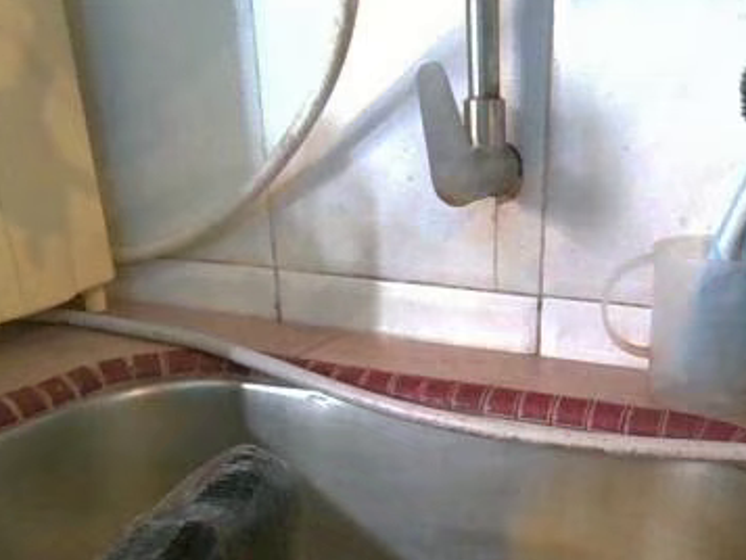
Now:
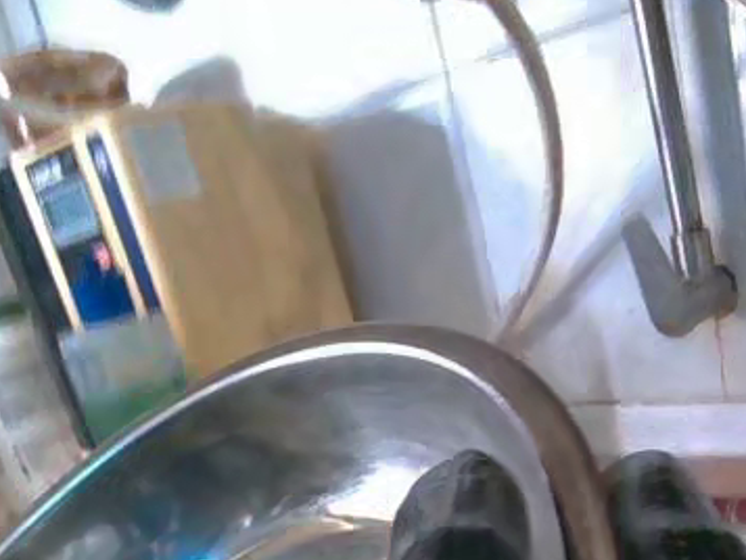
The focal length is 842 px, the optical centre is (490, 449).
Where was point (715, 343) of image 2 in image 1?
[492, 229]
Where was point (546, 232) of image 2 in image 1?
[329, 71]
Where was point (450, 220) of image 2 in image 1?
[220, 36]
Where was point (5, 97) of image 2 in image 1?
out of view
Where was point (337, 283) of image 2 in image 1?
[71, 81]
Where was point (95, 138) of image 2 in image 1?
out of view
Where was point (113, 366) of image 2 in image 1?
out of view
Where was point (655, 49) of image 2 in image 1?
out of view
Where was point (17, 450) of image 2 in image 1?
out of view
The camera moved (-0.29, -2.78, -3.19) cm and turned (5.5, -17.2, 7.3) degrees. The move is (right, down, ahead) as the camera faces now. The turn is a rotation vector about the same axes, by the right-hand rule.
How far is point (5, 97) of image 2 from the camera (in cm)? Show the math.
In image 1: out of view, so can't triangulate
Depth ≈ 61.7 cm
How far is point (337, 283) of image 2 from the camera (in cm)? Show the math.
In image 1: (71, 81)
Lens distortion: small
With the camera's turn undone = (71, 81) rotated by (-5.5, 17.2, -7.3) degrees = (329, 238)
Disparity in y = 238 − 283 = -45 px
Pixels from centre = 238 − 449 = -211 px
Depth = (focal length × move down − pixels from centre × move ahead) / disparity = (842 × (-2.78) − (-211) × (-3.19)) / (-45) = (-2340.76 − 673.09) / (-45) = -3013.85 / (-45) = 67.0 cm
